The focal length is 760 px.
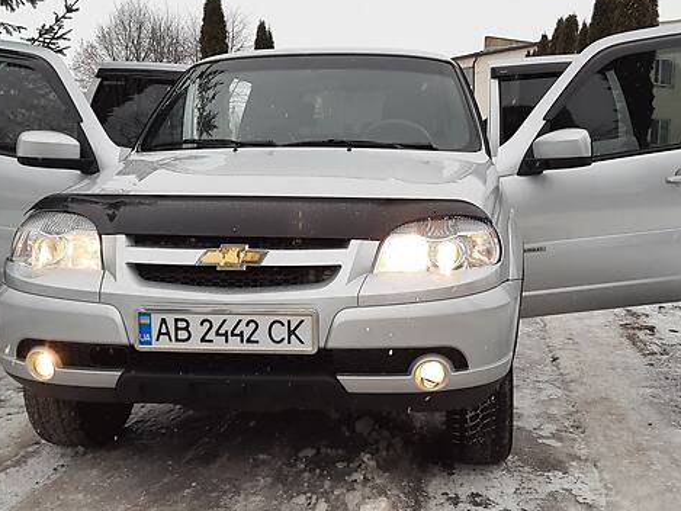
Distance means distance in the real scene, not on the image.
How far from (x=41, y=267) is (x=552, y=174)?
7.94 feet

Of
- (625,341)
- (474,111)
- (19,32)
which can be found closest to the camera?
(474,111)

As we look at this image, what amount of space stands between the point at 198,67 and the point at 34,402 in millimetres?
2017

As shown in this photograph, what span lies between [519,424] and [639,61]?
6.61 feet

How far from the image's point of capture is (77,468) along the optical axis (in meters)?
3.18

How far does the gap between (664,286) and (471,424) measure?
62.7 inches

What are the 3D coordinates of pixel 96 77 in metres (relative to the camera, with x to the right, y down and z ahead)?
(-1.76, -1.29, 5.49)

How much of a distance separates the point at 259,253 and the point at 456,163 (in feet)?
3.66

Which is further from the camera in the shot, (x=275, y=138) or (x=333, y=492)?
(x=275, y=138)

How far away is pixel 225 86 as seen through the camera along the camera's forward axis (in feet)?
13.2

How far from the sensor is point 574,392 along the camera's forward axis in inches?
171

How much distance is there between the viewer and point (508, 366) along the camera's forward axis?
9.25ft

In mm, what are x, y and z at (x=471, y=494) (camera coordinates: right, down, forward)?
(497, 904, 2908)

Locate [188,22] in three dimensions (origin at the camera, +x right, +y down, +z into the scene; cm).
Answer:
(-1017, -1558, 5051)

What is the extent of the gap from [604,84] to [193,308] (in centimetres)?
265

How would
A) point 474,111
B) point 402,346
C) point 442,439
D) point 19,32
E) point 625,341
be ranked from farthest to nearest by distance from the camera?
point 19,32 > point 625,341 > point 474,111 > point 442,439 > point 402,346

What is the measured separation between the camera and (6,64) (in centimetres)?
438

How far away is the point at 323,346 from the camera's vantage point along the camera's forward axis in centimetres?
253

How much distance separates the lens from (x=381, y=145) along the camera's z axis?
11.5 feet

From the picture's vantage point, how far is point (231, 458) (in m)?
3.23

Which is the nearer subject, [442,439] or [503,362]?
[503,362]

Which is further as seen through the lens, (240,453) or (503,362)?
(240,453)

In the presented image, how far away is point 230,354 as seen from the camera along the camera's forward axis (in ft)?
8.45
